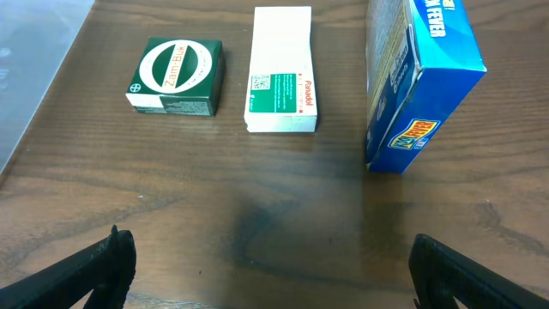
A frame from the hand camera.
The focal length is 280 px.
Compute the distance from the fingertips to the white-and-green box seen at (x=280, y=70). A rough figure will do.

151 mm.

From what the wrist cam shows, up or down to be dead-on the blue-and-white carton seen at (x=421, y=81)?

Up.

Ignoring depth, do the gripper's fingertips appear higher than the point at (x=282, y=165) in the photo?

No.

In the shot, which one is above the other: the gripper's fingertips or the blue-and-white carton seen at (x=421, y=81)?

The blue-and-white carton seen at (x=421, y=81).

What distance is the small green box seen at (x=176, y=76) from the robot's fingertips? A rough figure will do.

165 mm.

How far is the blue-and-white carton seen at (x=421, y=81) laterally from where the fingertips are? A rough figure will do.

Right by 65 mm.

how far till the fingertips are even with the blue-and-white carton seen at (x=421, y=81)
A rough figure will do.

50 mm.

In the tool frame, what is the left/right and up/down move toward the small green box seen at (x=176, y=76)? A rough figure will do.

Left by 73 mm and up by 36 mm.

